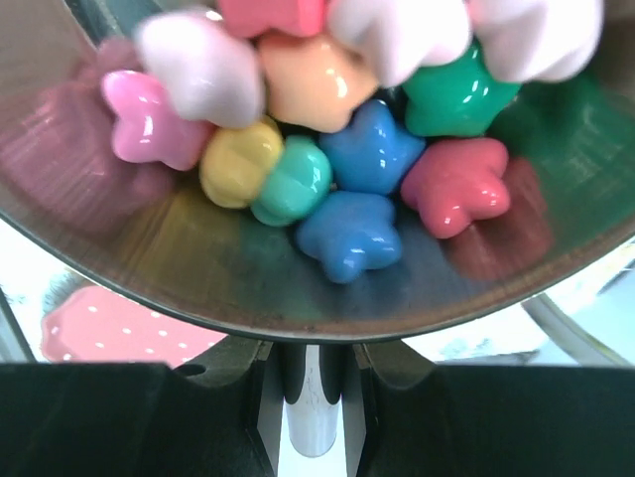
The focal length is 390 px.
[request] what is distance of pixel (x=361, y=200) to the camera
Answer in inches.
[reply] 4.0 inches
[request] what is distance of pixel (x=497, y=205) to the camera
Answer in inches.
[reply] 3.7 inches
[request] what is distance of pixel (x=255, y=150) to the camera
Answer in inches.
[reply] 3.8 inches
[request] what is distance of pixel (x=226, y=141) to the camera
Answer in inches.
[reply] 3.7 inches
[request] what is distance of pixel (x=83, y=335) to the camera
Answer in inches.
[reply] 14.2 inches
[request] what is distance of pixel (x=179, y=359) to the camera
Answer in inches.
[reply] 16.6 inches
